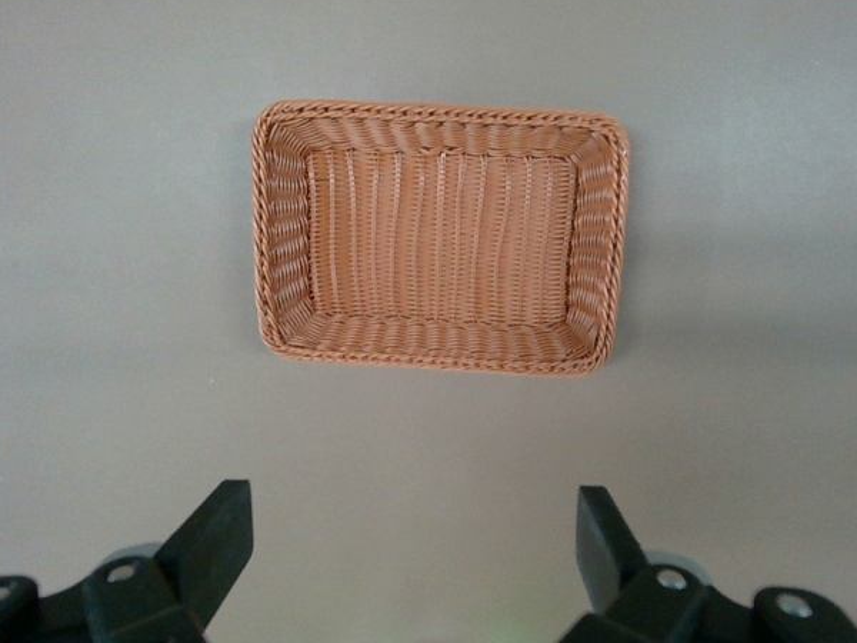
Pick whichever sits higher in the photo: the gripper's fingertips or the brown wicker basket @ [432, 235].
In the photo, the brown wicker basket @ [432, 235] appears higher than the gripper's fingertips.
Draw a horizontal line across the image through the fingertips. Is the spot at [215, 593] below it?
Yes.
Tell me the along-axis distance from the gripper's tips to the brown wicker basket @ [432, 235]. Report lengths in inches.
16.4 inches.
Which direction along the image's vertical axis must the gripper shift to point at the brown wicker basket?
That's a move up.
